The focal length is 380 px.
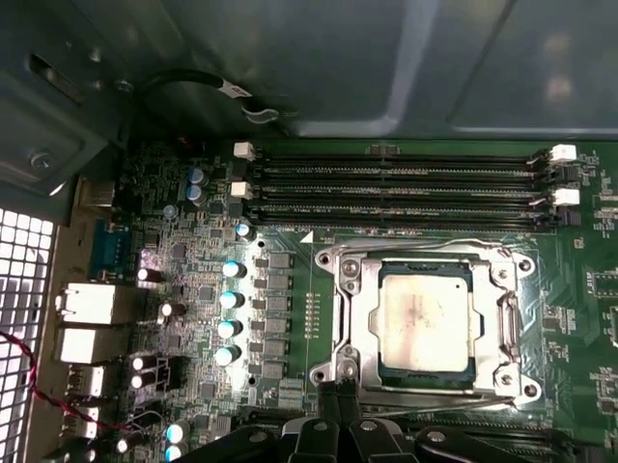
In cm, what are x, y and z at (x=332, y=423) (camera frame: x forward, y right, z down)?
(10.6, 0.7, 5.2)

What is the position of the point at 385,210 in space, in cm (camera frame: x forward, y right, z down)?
(18.8, 3.8, -1.3)

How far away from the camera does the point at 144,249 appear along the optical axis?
0.651 feet

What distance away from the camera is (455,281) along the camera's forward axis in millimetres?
173

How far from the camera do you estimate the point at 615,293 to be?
17.3 centimetres

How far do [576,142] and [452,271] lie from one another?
91mm

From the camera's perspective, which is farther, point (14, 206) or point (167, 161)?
point (167, 161)

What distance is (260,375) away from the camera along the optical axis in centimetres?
18.2

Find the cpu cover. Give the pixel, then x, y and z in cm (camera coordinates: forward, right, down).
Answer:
(356, 319), at (17.6, 2.3, 3.8)

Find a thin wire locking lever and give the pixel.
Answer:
(416,246)

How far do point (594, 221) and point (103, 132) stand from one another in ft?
0.730

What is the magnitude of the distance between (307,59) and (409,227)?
0.090 meters

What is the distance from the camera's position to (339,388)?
14.0cm

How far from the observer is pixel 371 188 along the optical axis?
0.627 ft

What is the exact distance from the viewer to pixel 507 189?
0.599ft

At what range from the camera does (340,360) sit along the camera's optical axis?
0.571 feet

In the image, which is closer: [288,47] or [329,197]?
[288,47]

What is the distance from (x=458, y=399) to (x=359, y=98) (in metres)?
0.141

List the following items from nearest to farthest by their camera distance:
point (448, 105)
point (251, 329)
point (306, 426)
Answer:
1. point (306, 426)
2. point (448, 105)
3. point (251, 329)
